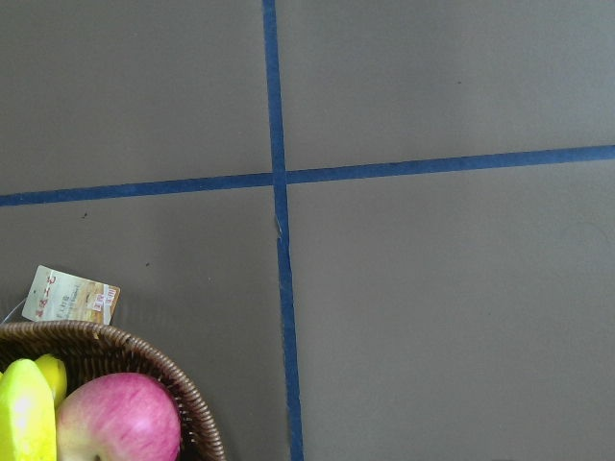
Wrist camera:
depth reading for the surface at [548, 89]:
12.9 in
the surface at [401, 431] depth from viewpoint:
13.2 in
Distance (the surface at [546, 425], the surface at [401, 431]):
4.2 in
the surface at [225, 304] distance from the surface at [587, 429]:
11.2 in
range to the surface at [12, 280]:
14.3 in
direct distance the surface at [548, 89]–the surface at [312, 170]:
7.2 in
depth of the surface at [312, 170]:
13.4 in
the surface at [546, 425] depth from viewpoint:
12.9 in
